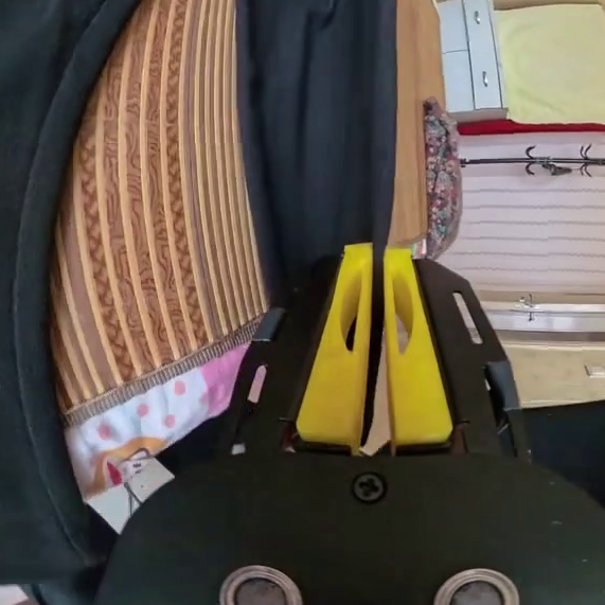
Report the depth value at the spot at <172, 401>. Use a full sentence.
The photo places the spot at <172, 401> at a depth of 22.6 cm.
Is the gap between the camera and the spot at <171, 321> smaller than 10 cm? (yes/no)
no
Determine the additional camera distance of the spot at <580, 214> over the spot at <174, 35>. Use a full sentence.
With the spot at <174, 35> set to zero depth, the spot at <580, 214> sits at 154.4 cm.
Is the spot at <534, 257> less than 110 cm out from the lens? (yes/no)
no
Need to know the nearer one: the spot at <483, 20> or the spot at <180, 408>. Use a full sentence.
Between the spot at <483, 20> and the spot at <180, 408>, the lens is nearest to the spot at <180, 408>.
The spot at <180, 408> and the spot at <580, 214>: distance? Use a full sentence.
distance from the spot at <180, 408> to the spot at <580, 214> is roughly 294.1 cm
